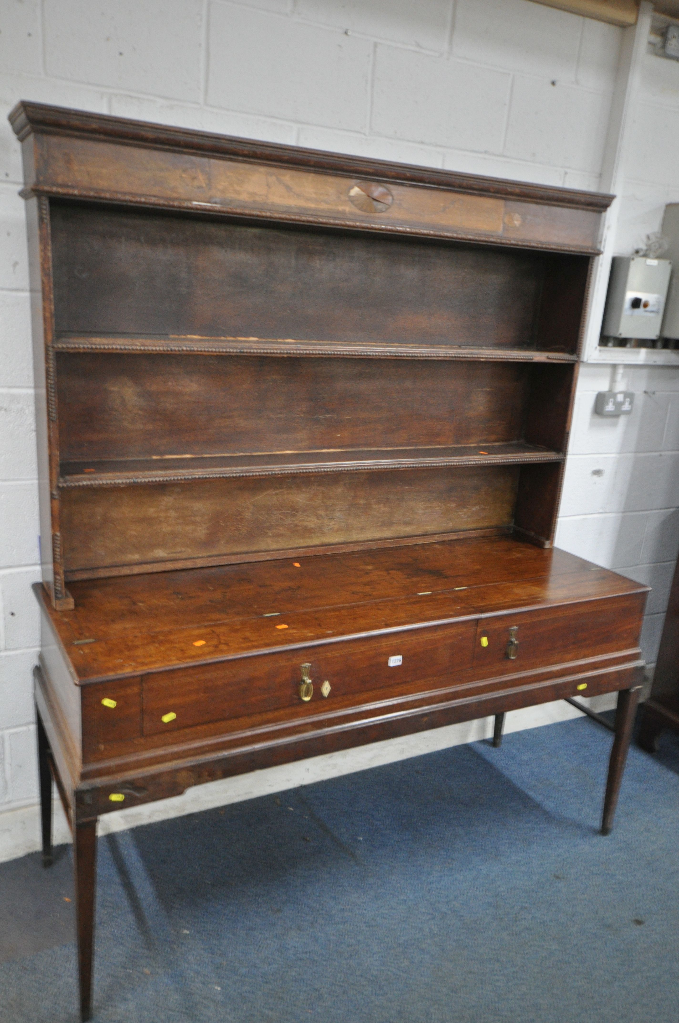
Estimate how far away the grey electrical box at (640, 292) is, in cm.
264.8
